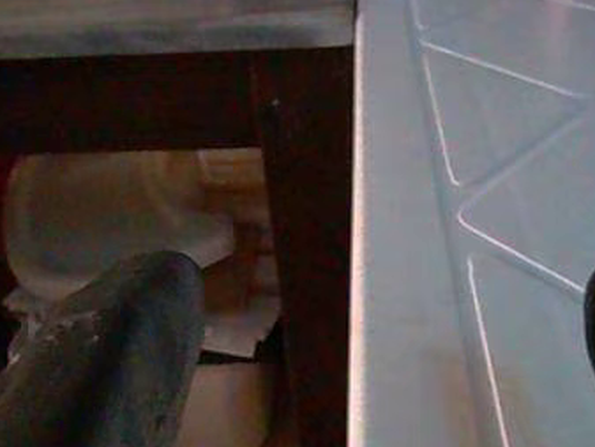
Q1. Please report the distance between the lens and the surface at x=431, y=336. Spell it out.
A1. one hundred sixty-five millimetres

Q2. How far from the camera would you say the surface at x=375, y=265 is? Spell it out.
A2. one hundred eighty-eight millimetres

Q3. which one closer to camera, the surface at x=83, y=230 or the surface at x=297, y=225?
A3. the surface at x=297, y=225

